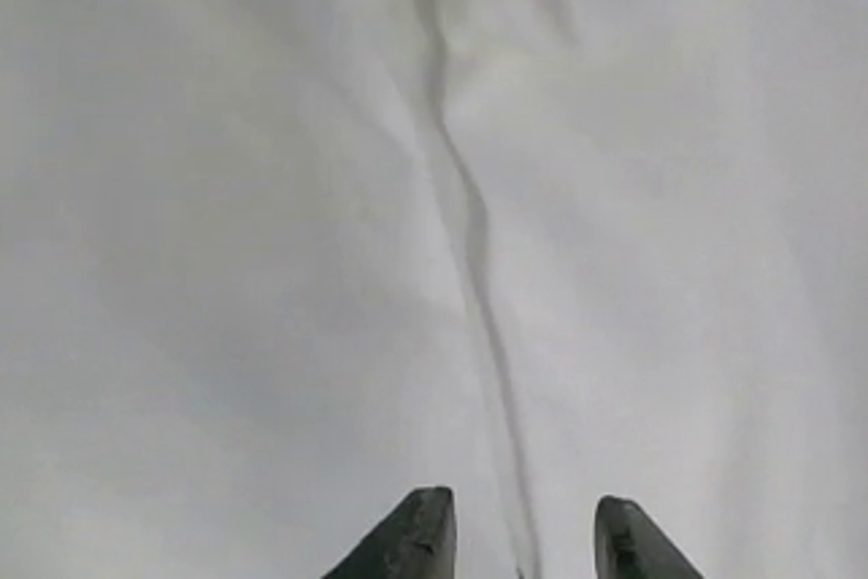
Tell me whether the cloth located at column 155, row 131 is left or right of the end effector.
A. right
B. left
B
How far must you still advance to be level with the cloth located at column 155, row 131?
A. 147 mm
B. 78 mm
B
